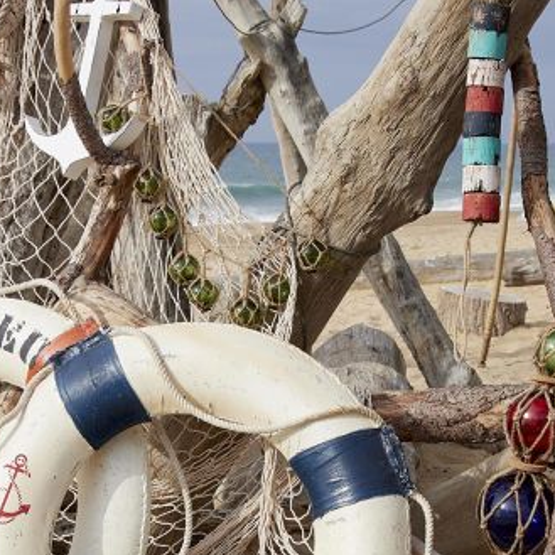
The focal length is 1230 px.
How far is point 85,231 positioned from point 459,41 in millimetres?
1030

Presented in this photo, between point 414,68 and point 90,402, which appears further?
point 414,68

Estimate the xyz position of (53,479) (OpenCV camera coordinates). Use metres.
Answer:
(-0.46, 0.41, 2.51)

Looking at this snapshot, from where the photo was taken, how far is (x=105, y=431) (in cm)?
250

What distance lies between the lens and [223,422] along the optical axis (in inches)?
95.9

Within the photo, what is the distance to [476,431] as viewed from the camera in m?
2.59

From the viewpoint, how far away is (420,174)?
3.08 m

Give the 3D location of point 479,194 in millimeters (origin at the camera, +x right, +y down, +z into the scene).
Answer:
(447, -182, 2724)

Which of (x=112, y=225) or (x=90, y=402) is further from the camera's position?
(x=112, y=225)

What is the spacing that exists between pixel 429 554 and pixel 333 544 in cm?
20

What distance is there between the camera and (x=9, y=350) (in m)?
2.73

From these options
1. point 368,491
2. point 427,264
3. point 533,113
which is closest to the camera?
point 368,491

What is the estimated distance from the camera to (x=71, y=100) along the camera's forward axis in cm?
276

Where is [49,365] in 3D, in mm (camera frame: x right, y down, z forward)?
(-474, 183, 2560)

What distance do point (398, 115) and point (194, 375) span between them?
36.5 inches

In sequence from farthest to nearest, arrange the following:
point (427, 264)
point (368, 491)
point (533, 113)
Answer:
point (427, 264)
point (533, 113)
point (368, 491)

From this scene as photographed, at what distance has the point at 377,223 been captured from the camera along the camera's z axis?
3120 millimetres

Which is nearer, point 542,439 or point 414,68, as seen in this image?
point 542,439

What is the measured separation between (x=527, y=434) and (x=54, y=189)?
154cm

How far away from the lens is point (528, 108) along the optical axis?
2945 millimetres

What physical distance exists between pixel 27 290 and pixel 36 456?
36.6 inches

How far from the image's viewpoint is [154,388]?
2459mm

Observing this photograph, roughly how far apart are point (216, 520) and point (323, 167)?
94 cm
